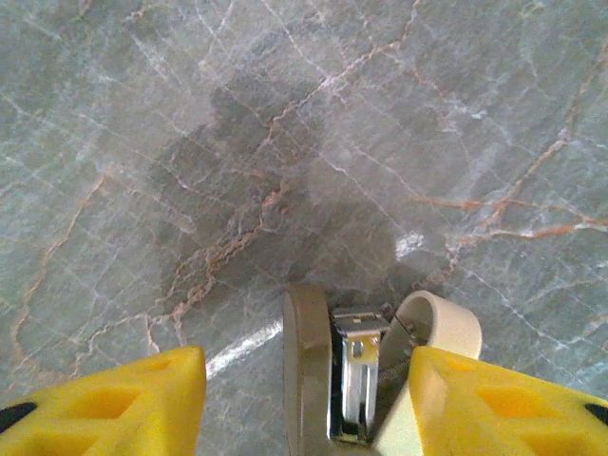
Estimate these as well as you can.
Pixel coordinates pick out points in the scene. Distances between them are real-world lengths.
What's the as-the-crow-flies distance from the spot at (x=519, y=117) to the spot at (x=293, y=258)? 7.6 cm
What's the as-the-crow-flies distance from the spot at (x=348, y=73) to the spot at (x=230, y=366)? 9.3 cm
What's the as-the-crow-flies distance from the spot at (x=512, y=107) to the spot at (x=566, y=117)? 1.7 cm
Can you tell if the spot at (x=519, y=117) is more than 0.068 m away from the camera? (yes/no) yes
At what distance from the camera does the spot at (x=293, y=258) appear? 10.9 cm
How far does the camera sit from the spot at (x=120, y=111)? 9.4 cm
